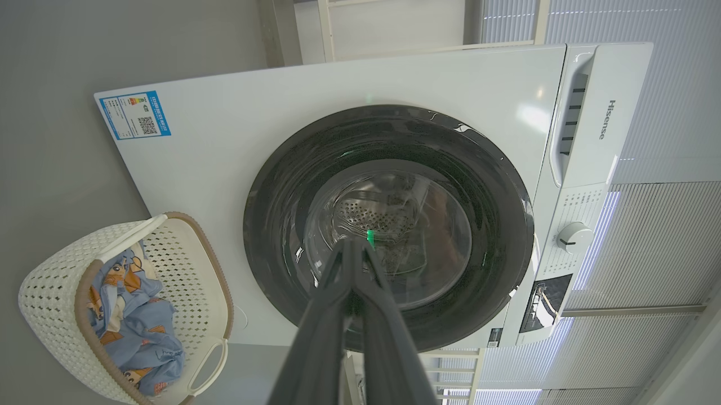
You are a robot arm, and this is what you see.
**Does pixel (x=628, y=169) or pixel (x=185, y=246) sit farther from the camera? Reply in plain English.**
In terms of distance to the camera, between pixel (x=628, y=169) and pixel (x=185, y=246) the larger belongs to pixel (x=628, y=169).

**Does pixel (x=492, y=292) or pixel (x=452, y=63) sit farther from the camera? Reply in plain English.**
In terms of distance to the camera, between pixel (x=492, y=292) and pixel (x=452, y=63) the larger belongs to pixel (x=492, y=292).

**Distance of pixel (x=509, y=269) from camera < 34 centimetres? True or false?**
False.

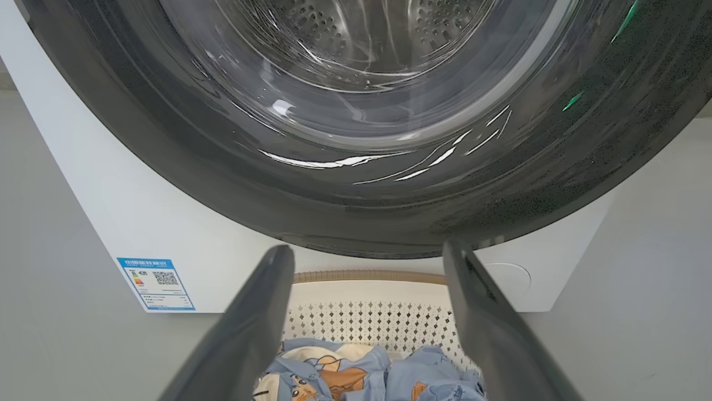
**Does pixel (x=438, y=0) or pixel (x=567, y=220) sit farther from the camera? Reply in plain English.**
In terms of distance to the camera, between pixel (x=438, y=0) and pixel (x=567, y=220) the larger belongs to pixel (x=567, y=220).

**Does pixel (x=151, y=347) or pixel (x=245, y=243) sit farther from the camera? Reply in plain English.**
In terms of distance to the camera, between pixel (x=151, y=347) and pixel (x=245, y=243) the larger belongs to pixel (x=151, y=347).

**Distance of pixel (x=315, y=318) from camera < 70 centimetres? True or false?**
True.

